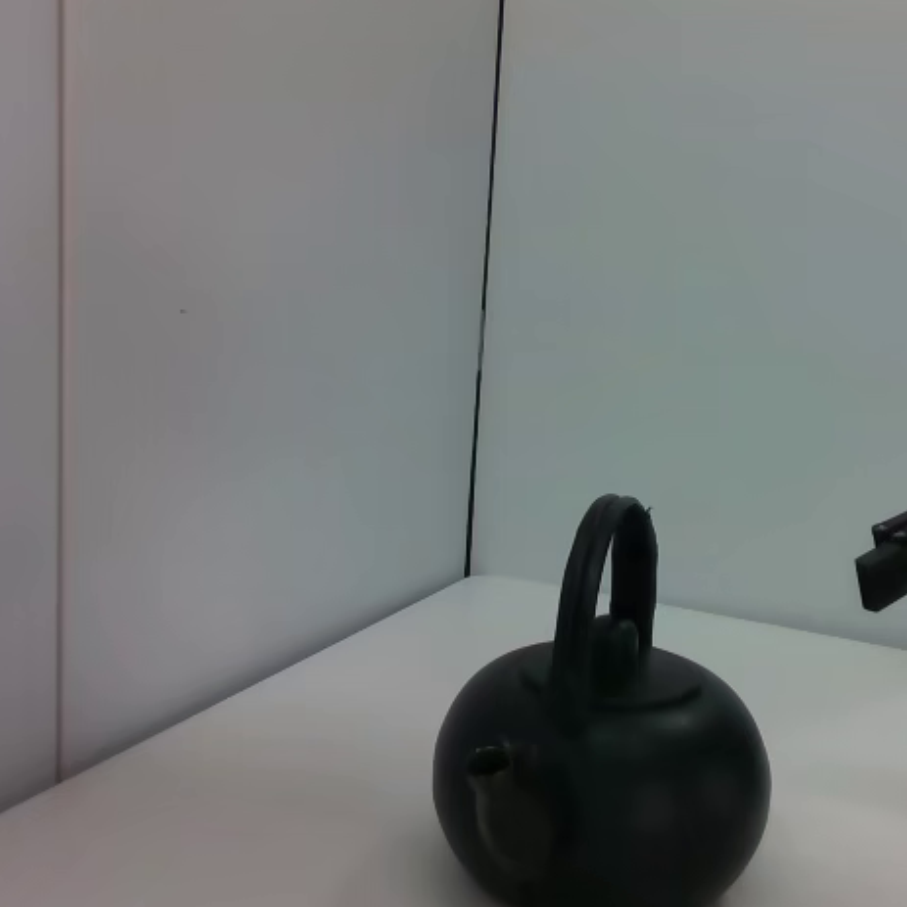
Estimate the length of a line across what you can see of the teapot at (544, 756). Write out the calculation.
Real size ≈ 12.1 cm
Endpoints: (437, 811), (712, 672)
Apparent size = √((712 - 437)² + (811 - 672)²) = 308 px
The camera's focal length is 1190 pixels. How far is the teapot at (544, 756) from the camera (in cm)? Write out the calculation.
Depth = focal length × real size / apparent size = 1190 × 12.1 / 308 = 46.8 cm
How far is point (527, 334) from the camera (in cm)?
86.6
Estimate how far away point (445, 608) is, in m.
0.83
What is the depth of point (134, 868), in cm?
47.7
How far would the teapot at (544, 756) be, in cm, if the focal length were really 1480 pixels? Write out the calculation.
Depth = focal length × real size / apparent size = 1480 × 12.1 / 308 = 58.1 cm
